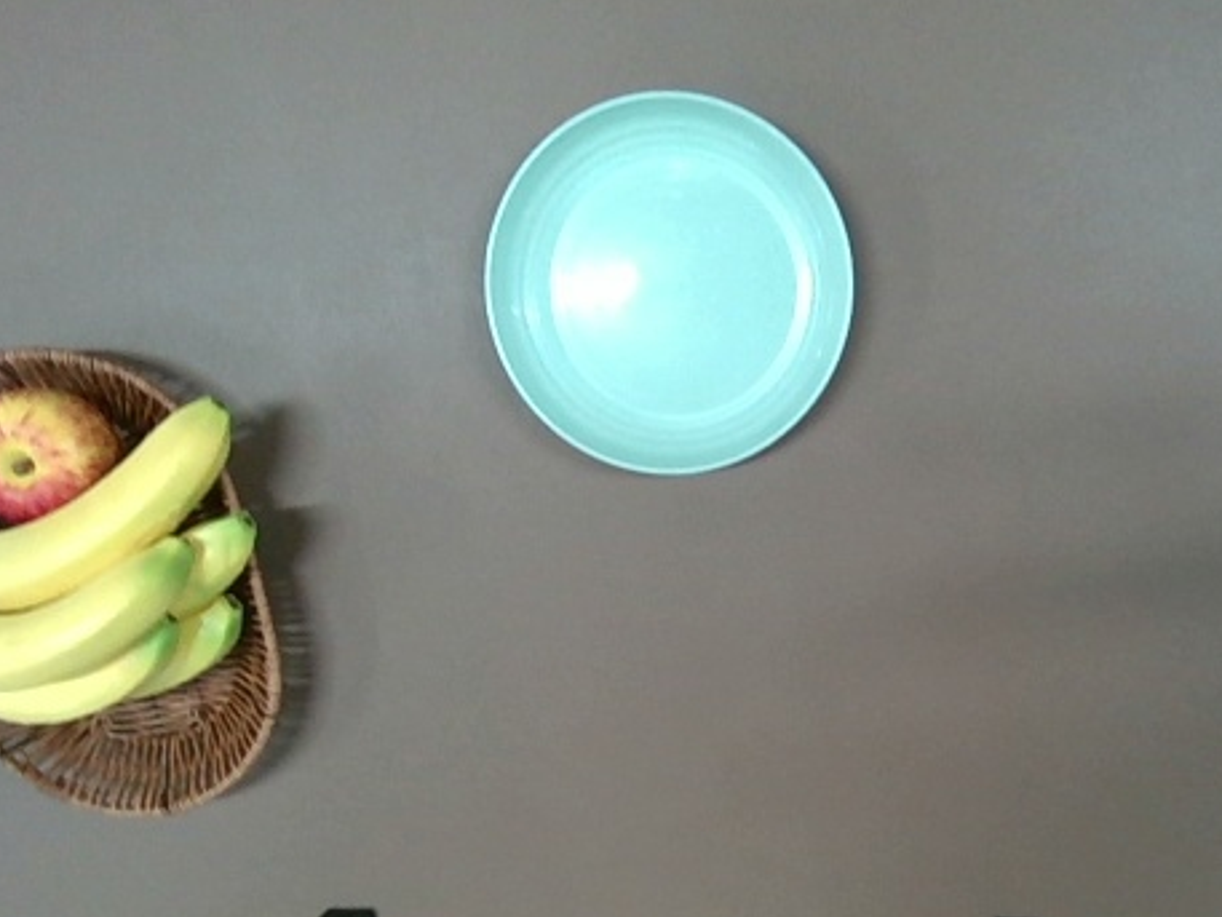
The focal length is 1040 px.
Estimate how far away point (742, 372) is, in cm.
58.5
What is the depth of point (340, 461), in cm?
60.7
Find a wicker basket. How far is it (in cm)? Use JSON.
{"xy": [140, 749], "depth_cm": 64.2}
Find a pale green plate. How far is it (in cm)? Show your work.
Pixel: (669, 282)
Endpoints: (669, 92), (669, 474)
Size in the image = 474 − 92 = 382 px
True size ≈ 20.0 cm
Distance from the camera = focal length × true size / size in the image = 1040 × 20.0 / 382 = 54.5 cm
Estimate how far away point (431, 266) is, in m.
0.580
